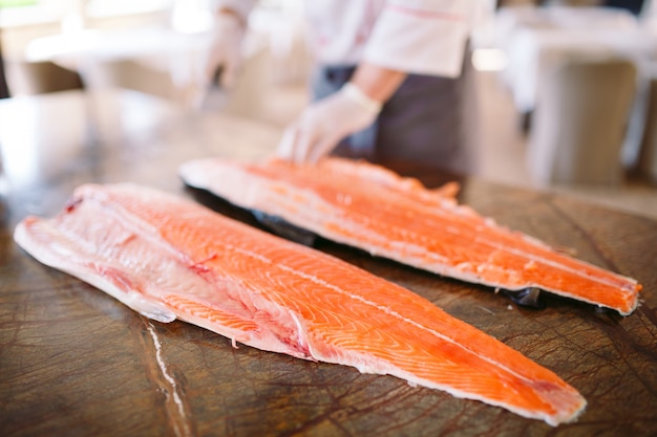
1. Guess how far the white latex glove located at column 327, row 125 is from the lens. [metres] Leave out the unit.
1.245
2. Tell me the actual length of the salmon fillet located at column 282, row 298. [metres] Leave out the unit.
0.660
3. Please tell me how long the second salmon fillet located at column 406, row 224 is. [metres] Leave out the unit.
0.595
